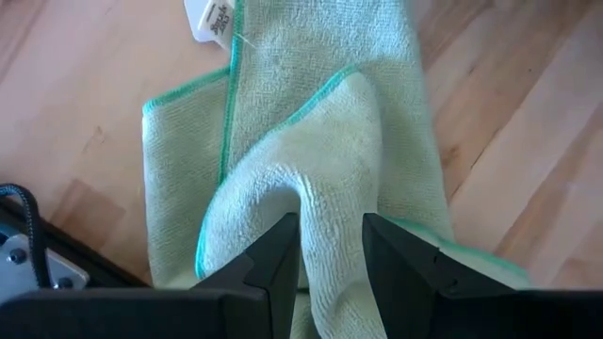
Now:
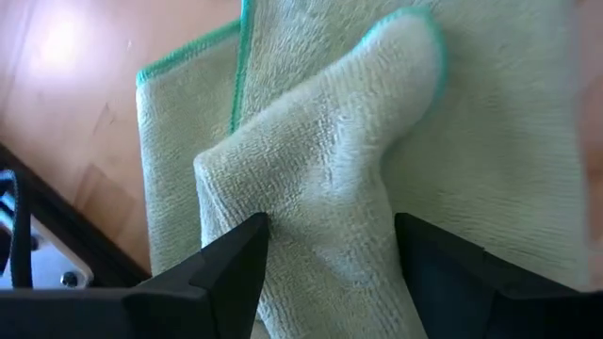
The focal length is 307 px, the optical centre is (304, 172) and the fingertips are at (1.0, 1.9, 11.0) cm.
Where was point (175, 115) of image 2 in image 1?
[178, 133]
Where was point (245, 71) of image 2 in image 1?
[234, 102]
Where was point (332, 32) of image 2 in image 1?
[295, 79]
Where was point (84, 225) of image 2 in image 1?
[64, 237]
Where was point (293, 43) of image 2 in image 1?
[270, 85]
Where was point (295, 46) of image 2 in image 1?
[271, 87]
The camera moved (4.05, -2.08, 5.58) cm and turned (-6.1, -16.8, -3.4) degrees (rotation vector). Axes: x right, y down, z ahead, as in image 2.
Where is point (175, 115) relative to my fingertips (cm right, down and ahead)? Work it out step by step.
Match in image 1: (178, 133)
Lens distortion: small
Corrected for the turn = (178, 133) rotated by (6.1, 16.8, 3.4) degrees = (276, 98)
Disparity in x = 276 - 175 = 101 px
Pixels from centre = 276 - 304 = -28 px
Depth = (focal length * move right - pixels from centre * move ahead) / disparity = (307 * 4.05 - (-28) * 5.58) / 101 = (1243.35 - (-156.24)) / 101 = 1399.59 / 101 = 13.9 cm
Right of the camera = (x - centre x) * depth / focal length = (175 - 304) * 13.9 / 307 = -5.8 cm
Down from the camera = (y - centre y) * depth / focal length = (115 - 172) * 13.9 / 307 = -2.6 cm
Offset = (right, down, depth) - fingertips = (-5.8, -2.6, 13.9) - (1.0, 1.9, 11.0) = (-6.8, -4.5, 2.9) cm
Between the fingers? no
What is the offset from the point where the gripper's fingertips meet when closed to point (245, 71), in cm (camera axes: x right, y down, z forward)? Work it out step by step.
Match in image 1: (234, 102)
Lens distortion: small
Corrected for the turn = (234, 102) rotated by (6.1, 16.8, 3.4) degrees = (330, 67)
Disparity in x = 330 - 245 = 85 px
Pixels from centre = 330 - 304 = 26 px
Depth = (focal length * move right - pixels from centre * move ahead) / disparity = (307 * 4.05 - 26 * 5.58) / 85 = (1243.35 - 145.08) / 85 = 1098.27 / 85 = 12.9 cm
Right of the camera = (x - centre x) * depth / focal length = (245 - 304) * 12.9 / 307 = -2.5 cm
Down from the camera = (y - centre y) * depth / focal length = (71 - 172) * 12.9 / 307 = -4.2 cm
Offset = (right, down, depth) - fingertips = (-2.5, -4.2, 12.9) - (1.0, 1.9, 11.0) = (-3.5, -6.1, 1.9) cm
Between the fingers? no
